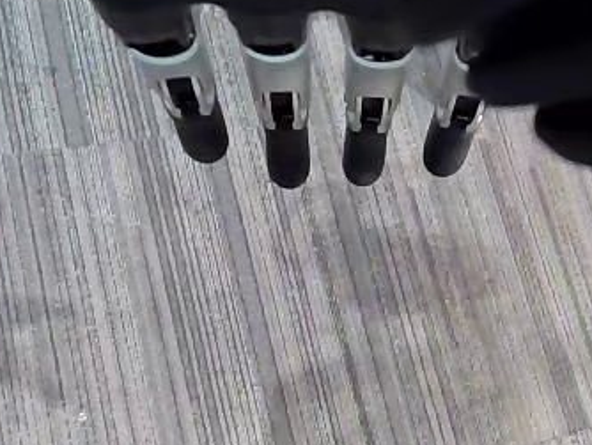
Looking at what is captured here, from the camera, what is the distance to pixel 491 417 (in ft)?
2.058

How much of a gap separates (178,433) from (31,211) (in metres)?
0.286

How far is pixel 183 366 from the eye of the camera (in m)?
0.590

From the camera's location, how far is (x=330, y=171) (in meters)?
0.694

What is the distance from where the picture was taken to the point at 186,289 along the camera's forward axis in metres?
0.618

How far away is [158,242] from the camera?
2.065 feet

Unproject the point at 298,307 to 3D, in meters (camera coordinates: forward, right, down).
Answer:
(0.633, 0.003, 0.099)

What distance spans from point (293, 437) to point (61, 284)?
0.298 meters

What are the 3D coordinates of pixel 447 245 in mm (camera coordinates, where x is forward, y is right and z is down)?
(692, 192, 30)

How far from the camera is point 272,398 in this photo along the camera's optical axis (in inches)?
23.43

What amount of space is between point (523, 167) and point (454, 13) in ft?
2.431

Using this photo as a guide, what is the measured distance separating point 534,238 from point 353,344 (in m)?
0.289

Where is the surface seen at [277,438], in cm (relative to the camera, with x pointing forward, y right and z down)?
(58.1, -2.1, 23.6)

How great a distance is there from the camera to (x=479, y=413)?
62.6 cm

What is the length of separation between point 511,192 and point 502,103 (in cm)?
70.4

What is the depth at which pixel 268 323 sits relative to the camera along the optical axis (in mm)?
621

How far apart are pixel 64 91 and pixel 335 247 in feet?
1.168

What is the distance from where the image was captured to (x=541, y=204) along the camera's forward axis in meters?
0.735
